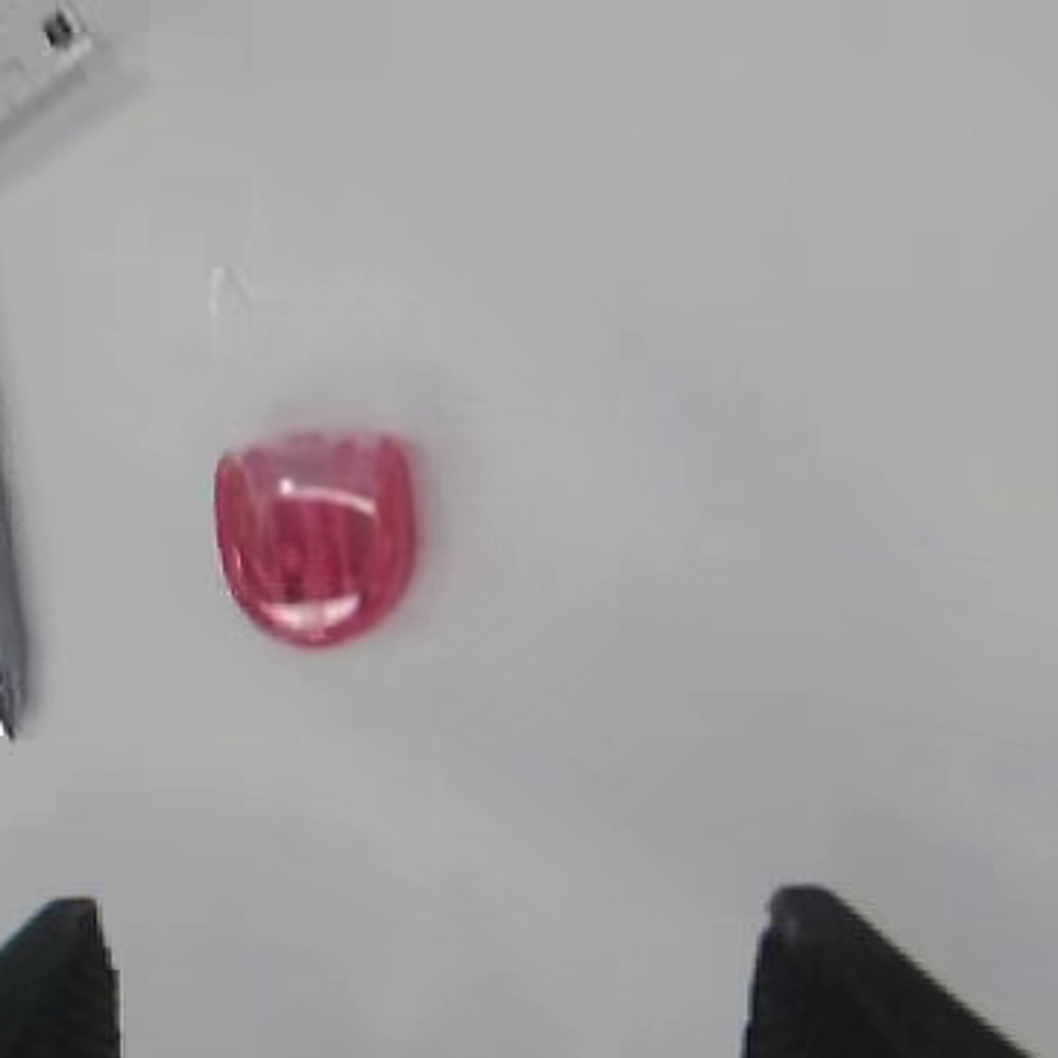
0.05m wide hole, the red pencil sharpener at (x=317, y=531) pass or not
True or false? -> True
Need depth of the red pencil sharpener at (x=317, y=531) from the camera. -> 274mm
